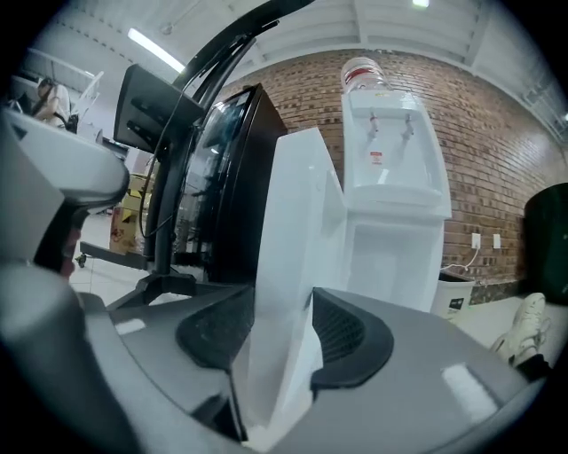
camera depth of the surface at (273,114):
643 millimetres
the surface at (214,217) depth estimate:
426 millimetres
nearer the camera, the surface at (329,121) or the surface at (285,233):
The surface at (285,233)
